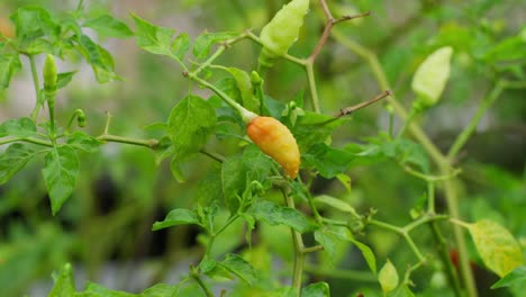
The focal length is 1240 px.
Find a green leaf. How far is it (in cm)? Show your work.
Location: (189, 128)
Edges: (175, 176), (199, 97)
Apparent size = sqrt((199 - 175)^2 + (176 - 97)^2) = 83 px
True size: about 3.8 cm
Depth = focal length * true size / apparent size = 1240 * 3.8 / 83 = 56.8 cm
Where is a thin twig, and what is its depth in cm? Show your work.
Location: (363, 104)
Edges: (336, 116), (391, 91)
Apparent size = sqrt((391 - 336)^2 + (116 - 91)^2) = 60 px
True size: about 2.8 cm
Depth = focal length * true size / apparent size = 1240 * 2.8 / 60 = 57.9 cm
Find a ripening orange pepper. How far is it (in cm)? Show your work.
Location: (275, 143)
Edges: (254, 118), (298, 170)
Apparent size = sqrt((298 - 254)^2 + (170 - 118)^2) = 68 px
True size: about 3.0 cm
Depth = focal length * true size / apparent size = 1240 * 3.0 / 68 = 54.7 cm
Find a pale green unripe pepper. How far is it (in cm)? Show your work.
Location: (432, 77)
Edges: (419, 106), (445, 46)
Apparent size = sqrt((445 - 419)^2 + (106 - 46)^2) = 65 px
True size: about 3.9 cm
Depth = focal length * true size / apparent size = 1240 * 3.9 / 65 = 74.4 cm
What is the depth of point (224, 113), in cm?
59.1
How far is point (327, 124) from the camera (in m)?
0.582
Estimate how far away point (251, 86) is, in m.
0.580
